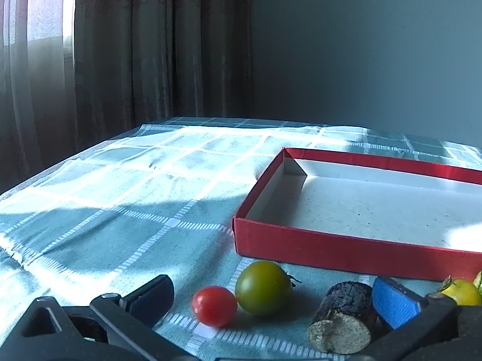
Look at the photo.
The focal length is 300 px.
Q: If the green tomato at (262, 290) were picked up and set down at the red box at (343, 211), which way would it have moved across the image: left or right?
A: Right.
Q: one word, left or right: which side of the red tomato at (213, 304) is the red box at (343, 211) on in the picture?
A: Right.
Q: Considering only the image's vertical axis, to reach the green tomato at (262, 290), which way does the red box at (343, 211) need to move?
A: Down.
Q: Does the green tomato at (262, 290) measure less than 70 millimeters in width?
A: Yes.
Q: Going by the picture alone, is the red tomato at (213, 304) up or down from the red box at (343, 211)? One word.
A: Down.
